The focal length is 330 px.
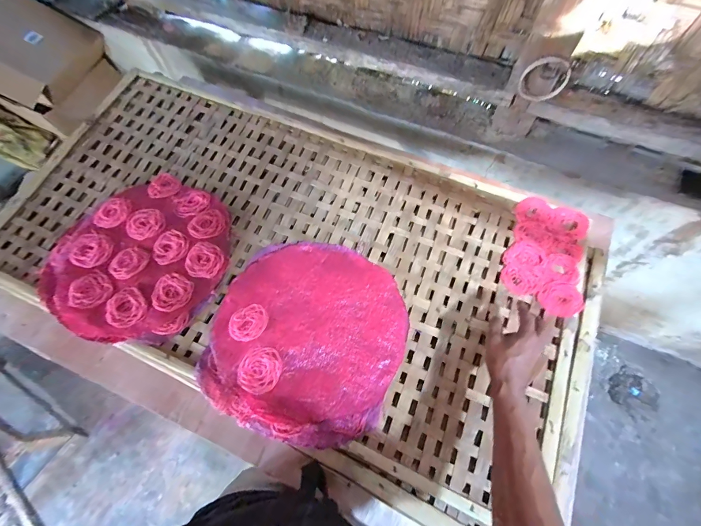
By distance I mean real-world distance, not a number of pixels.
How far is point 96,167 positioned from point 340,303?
648 mm

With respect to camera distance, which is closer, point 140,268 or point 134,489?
point 140,268

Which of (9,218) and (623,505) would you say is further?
(623,505)

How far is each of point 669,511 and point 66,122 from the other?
7.491 feet

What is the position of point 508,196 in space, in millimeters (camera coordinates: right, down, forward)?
(349, -148, 737)

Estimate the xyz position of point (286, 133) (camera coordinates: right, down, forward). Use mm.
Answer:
(-153, -311, 804)

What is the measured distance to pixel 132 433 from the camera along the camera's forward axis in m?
1.209

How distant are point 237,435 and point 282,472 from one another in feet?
0.345

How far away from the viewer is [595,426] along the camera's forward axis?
47.22 inches

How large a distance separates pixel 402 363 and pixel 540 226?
0.410 meters

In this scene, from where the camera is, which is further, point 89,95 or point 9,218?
point 89,95

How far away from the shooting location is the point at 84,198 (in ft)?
2.445

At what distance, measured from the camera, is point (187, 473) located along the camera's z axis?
3.810ft

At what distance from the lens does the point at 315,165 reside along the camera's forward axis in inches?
30.70

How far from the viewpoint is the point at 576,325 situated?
619 mm

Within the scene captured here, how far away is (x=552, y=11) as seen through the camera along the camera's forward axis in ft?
1.843

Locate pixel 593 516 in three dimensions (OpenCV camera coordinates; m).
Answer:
(0.807, 0.842, 1.110)

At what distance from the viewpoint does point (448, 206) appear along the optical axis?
0.736 metres

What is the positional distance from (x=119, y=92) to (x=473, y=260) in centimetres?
96.4

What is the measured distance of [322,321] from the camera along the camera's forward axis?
0.631m

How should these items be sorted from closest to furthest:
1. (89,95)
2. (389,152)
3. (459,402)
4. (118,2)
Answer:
(459,402), (389,152), (118,2), (89,95)

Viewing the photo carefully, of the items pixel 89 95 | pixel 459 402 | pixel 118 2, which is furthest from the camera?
pixel 89 95

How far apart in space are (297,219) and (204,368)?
348 millimetres
